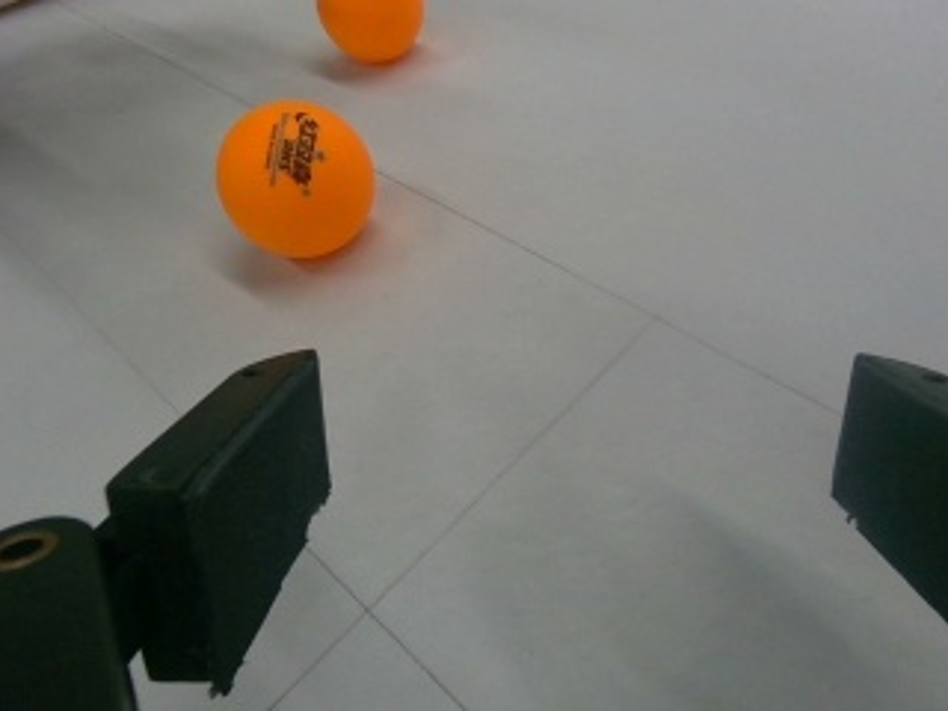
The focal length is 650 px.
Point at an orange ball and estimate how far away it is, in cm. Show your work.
Location: (291, 161)
Edges: (217, 179), (371, 179)
Size in the image = 371 - 217 = 154 px
Real size ≈ 3.7 cm
Distance = focal length × real size / size in the image = 650 × 3.7 / 154 = 15.6 cm
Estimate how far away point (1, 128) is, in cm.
24.7
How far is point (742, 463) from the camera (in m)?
0.131
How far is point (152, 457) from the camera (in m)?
0.067
